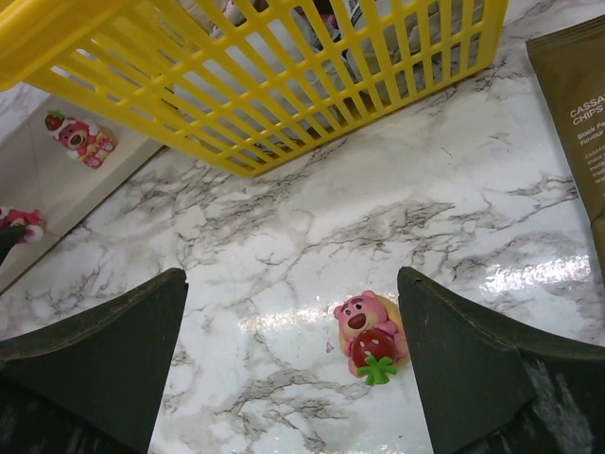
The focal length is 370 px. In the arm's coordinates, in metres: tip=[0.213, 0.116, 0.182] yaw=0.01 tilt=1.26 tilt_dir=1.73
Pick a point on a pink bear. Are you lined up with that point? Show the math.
Pink bear: at (362, 314)
Going straight down, the gripper lands at: (380, 315)
Error right in the image ≈ -0.011 m
Error up in the image ≈ 0.001 m
Image right, in the arm's axes = (cos(yaw), sin(yaw)) = (cos(0.01), sin(0.01)) = (1.000, 0.010)
Image up, in the arm's axes = (-sin(yaw), cos(yaw)) = (-0.010, 1.000)
Move = error right · image right + error up · image up = -0.011 · (1.000, 0.010) + 0.001 · (-0.010, 1.000) = (-0.011, 0.001) m
Target = tip + move = (0.213, 0.116) + (-0.011, 0.001) = (0.202, 0.117) m
Length of the move = √((-0.011)² + 0.001²) = 0.011 m
Lined up (within 0.02 m)? 0.011 < 0.02, so yes
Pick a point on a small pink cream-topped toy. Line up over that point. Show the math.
Small pink cream-topped toy: at (372, 336)
Going straight down, the gripper lands at: (380, 315)
Error right in the image ≈ -0.002 m
Error up in the image ≈ -0.015 m
Image right, in the arm's axes = (cos(yaw), sin(yaw)) = (cos(0.01), sin(0.01)) = (1.000, 0.010)
Image up, in the arm's axes = (-sin(yaw), cos(yaw)) = (-0.010, 1.000)
Move = error right · image right + error up · image up = -0.002 · (1.000, 0.010) + (-0.015) · (-0.010, 1.000) = (-0.002, -0.015) m
Target = tip + move = (0.213, 0.116) + (-0.002, -0.015) = (0.211, 0.101) m
Length of the move = √((-0.002)² + (-0.015)²) = 0.015 m
Lined up before moving (within 0.02 m)? 0.015 < 0.02, so yes
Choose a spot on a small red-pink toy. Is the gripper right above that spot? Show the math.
Small red-pink toy: at (89, 142)
Going straight down, the gripper lands at: (380, 315)
Error right in the image ≈ -0.333 m
Error up in the image ≈ 0.224 m
Image right, in the arm's axes = (cos(yaw), sin(yaw)) = (cos(0.01), sin(0.01)) = (1.000, 0.010)
Image up, in the arm's axes = (-sin(yaw), cos(yaw)) = (-0.010, 1.000)
Move = error right · image right + error up · image up = -0.333 · (1.000, 0.010) + 0.224 · (-0.010, 1.000) = (-0.335, 0.221) m
Target = tip + move = (0.213, 0.116) + (-0.335, 0.221) = (-0.122, 0.337) m
Length of the move = √((-0.335)² + 0.221²) = 0.401 m
Lined up (within 0.02 m)? 0.401 ≥ 0.02, so no
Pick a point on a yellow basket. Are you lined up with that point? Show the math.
Yellow basket: at (135, 61)
Going straight down, the gripper lands at: (380, 315)
Error right in the image ≈ -0.090 m
Error up in the image ≈ 0.132 m
Image right, in the arm's axes = (cos(yaw), sin(yaw)) = (cos(0.01), sin(0.01)) = (1.000, 0.010)
Image up, in the arm's axes = (-sin(yaw), cos(yaw)) = (-0.010, 1.000)
Move = error right · image right + error up · image up = -0.090 · (1.000, 0.010) + 0.132 · (-0.010, 1.000) = (-0.091, 0.131) m
Target = tip + move = (0.213, 0.116) + (-0.091, 0.131) = (0.122, 0.247) m
Length of the move = √((-0.091)² + 0.131²) = 0.160 m
Lined up (within 0.02 m)? 0.160 ≥ 0.02, so no
